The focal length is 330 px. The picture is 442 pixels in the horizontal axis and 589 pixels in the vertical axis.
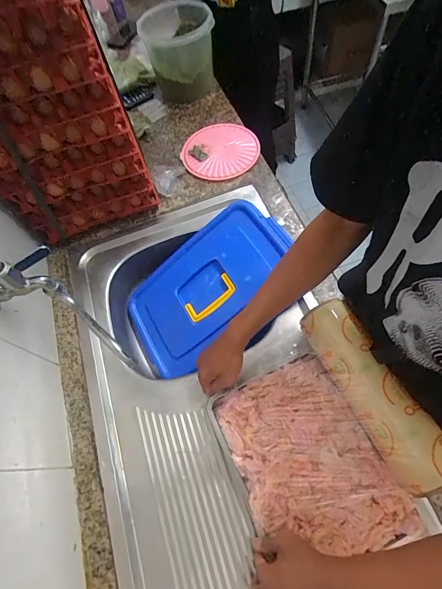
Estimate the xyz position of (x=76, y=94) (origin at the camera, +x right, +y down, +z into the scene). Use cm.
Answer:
(-23.5, -32.5, 53.8)

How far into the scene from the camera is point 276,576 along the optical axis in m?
0.431

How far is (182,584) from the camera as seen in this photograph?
519 millimetres

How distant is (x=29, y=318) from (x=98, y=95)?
1.379ft

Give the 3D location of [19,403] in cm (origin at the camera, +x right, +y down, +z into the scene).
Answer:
(-32.0, 17.3, 52.9)

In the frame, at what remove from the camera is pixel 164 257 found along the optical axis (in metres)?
0.840

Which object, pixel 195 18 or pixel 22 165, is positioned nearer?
pixel 22 165

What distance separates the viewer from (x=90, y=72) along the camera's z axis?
564 mm

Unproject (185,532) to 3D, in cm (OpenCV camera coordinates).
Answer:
(-5.9, 39.7, 55.4)

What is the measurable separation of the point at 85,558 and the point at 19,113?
74.2 cm

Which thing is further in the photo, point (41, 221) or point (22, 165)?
point (41, 221)

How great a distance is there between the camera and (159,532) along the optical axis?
0.548 meters

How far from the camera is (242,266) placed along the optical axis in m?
0.733

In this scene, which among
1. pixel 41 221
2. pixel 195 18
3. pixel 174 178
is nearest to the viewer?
pixel 41 221

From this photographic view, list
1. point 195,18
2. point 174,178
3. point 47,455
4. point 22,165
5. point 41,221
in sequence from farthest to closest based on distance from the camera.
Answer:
point 195,18 > point 174,178 > point 41,221 > point 22,165 > point 47,455

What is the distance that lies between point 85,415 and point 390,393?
542 mm

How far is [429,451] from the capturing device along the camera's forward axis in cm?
47.7

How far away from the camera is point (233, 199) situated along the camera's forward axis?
83.4cm

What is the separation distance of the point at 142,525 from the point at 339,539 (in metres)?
0.312

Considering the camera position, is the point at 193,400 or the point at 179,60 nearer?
the point at 193,400

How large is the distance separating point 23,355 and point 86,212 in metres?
0.347

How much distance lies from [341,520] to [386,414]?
0.172 metres

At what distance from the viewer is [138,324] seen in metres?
0.799
